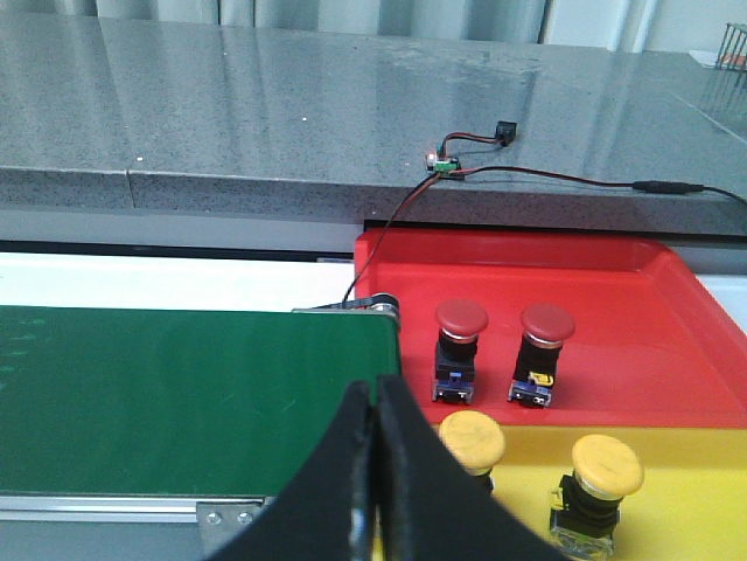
To reach the red button near column 462, row 318, the red tray near column 655, row 357 would have to move horizontally in the image, toward the left.
the depth move for the red tray near column 655, row 357 to reach the yellow button near column 605, row 462, relative to the camera, is closer
In this photo, the way the yellow button near column 605, row 462 must go, left or right, to reach the red button near column 462, row 318 is left.
The vertical direction in the picture that takes the red tray near column 655, row 357 to the yellow button near column 605, row 462 is down.
Vertical direction of the yellow button near column 605, row 462 from the red button near column 462, row 318 in the frame: down
